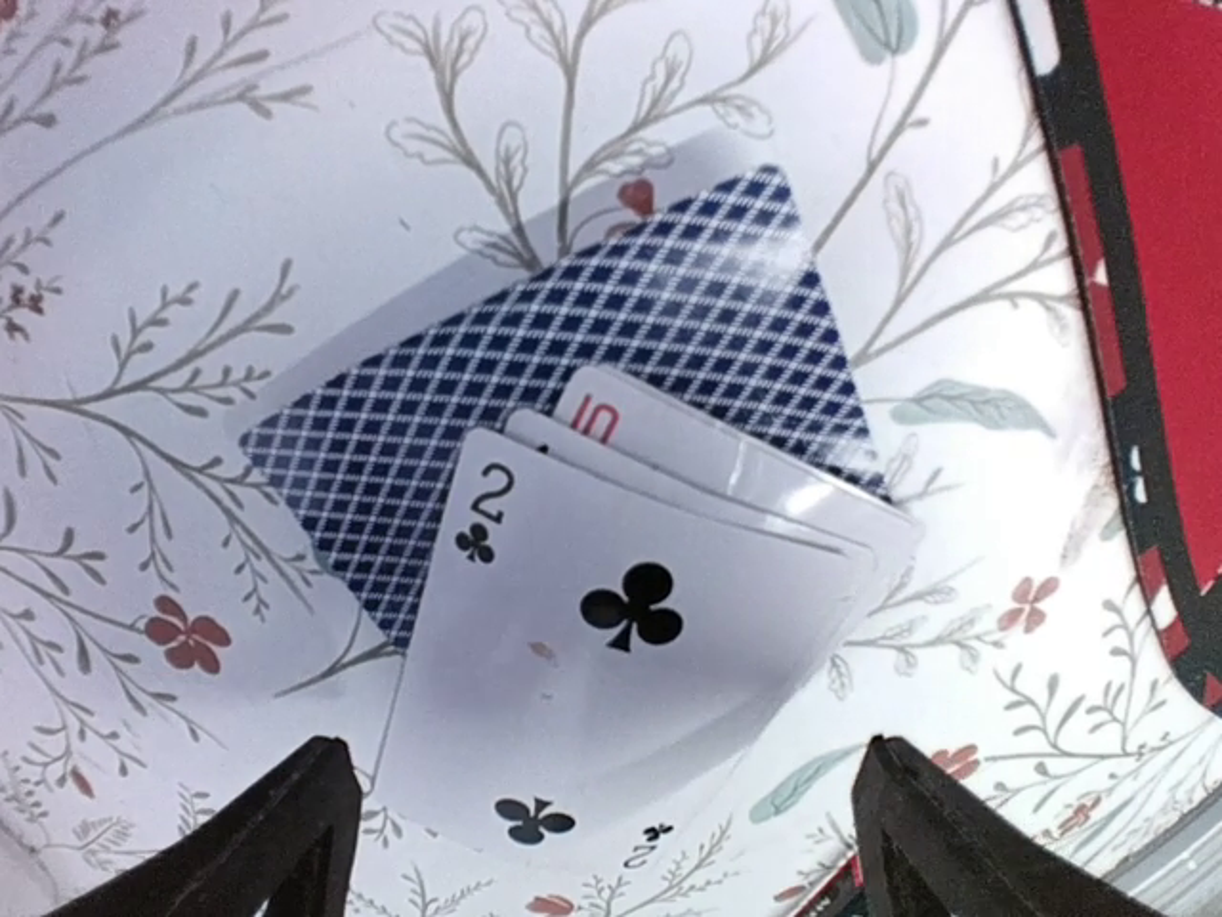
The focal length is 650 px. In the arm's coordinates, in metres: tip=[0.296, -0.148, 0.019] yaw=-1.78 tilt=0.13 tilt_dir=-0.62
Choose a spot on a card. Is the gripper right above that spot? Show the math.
Card: at (613, 639)
Spot straight below the gripper: (604, 727)
Offset right in the picture ≈ 0.001 m
Offset up in the picture ≈ 0.020 m
Picture right, in the arm's axes = (cos(yaw), sin(yaw)) = (cos(-1.78), sin(-1.78)) = (-0.208, -0.978)
Picture up, in the arm's axes = (-sin(yaw), cos(yaw)) = (0.978, -0.208)
Move = offset right × picture right + offset up × picture up = 0.001 × (-0.208, -0.978) + 0.020 × (0.978, -0.208) = (0.019, -0.005) m
New position = tip + move = (0.296, -0.148) + (0.019, -0.005) = (0.315, -0.153) m
Distance to move = √(0.019² + (-0.005)²) = 0.01965 m
Lined up (within 0.02 m)? 0.01965 < 0.02, so yes
